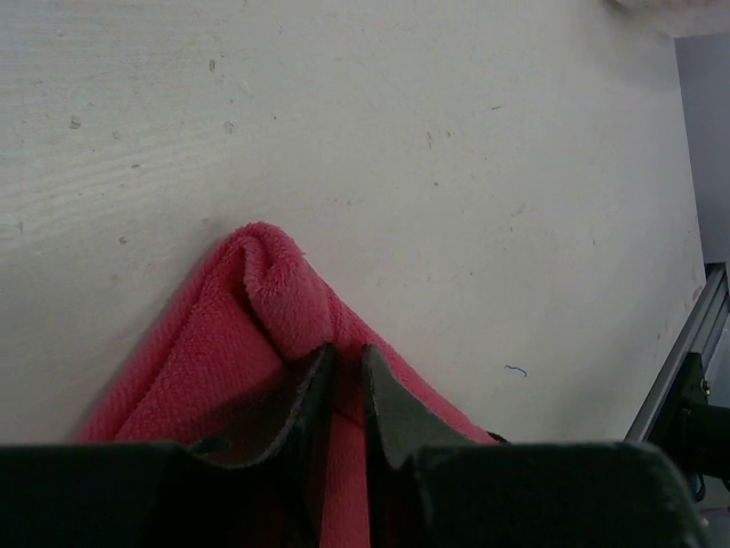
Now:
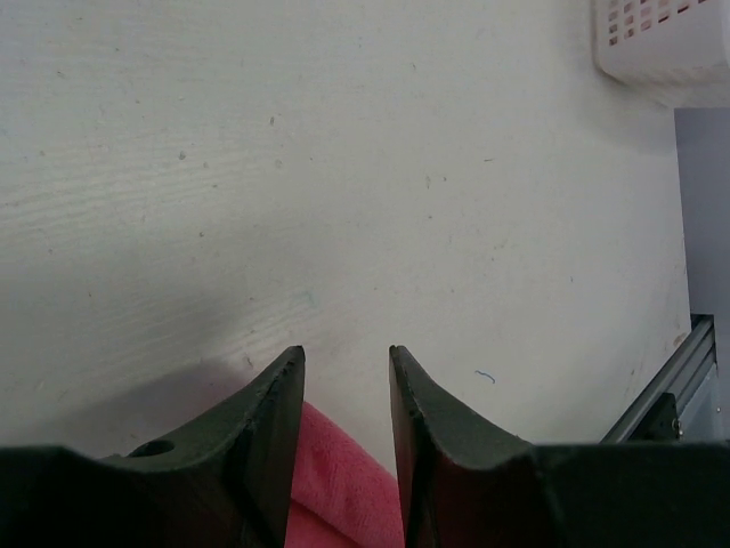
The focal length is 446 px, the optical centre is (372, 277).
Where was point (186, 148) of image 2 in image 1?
[81, 112]
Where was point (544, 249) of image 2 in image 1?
[564, 210]
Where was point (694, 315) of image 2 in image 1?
[707, 265]
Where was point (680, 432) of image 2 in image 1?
[708, 392]
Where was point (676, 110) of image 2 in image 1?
[677, 40]
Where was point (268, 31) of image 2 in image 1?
out of view
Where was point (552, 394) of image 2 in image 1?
[586, 376]
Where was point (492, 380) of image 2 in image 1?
[524, 373]
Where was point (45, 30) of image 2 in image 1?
out of view
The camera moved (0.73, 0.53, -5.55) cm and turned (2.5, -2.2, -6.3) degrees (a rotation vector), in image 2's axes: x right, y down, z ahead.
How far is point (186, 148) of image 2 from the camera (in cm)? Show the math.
In image 1: (81, 112)
Lens distortion: small
Corrected for the turn = (81, 112) rotated by (-2.5, 2.2, 6.3) degrees = (127, 109)
Disparity in x = 127 - 186 = -59 px
Pixels from centre = 127 - 372 = -245 px
Depth = (focal length · move right - pixels from centre · move ahead) / disparity = (446 · 0.73 - (-245) · (-5.55)) / (-59) = (325.58 - 1359.75) / (-59) = -1034.17 / (-59) = 17.5 cm
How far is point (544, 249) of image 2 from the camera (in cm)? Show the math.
In image 1: (564, 210)
Lens distortion: small
Corrected for the turn = (564, 210) rotated by (-2.5, 2.2, 6.3) degrees = (589, 251)
Disparity in x = 589 - 544 = 45 px
Pixels from centre = 589 - 372 = 217 px
Depth = (focal length · move right - pixels from centre · move ahead) / disparity = (446 · 0.73 - 217 · (-5.55)) / 45 = (325.58 - (-1204.35)) / 45 = 1529.93 / 45 = 34.0 cm
